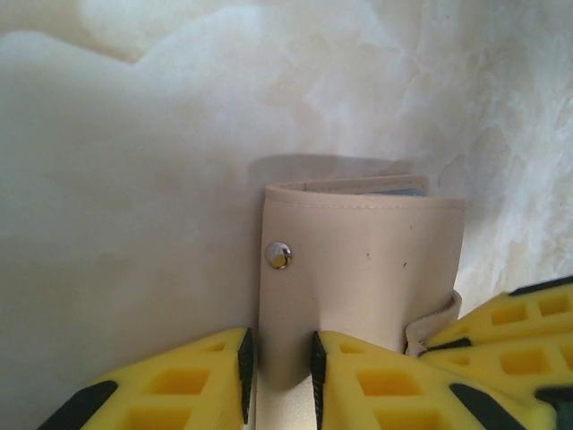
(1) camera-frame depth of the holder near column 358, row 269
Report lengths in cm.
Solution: Roughly 9.4 cm
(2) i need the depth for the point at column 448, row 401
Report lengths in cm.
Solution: Roughly 5.8 cm
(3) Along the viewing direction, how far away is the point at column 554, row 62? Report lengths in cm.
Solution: Roughly 19.1 cm
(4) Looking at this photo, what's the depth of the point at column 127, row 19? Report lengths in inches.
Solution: Roughly 2.6 in
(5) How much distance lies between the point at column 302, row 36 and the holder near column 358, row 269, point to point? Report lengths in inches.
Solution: Roughly 2.4 in
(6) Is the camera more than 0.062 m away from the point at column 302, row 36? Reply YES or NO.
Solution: YES
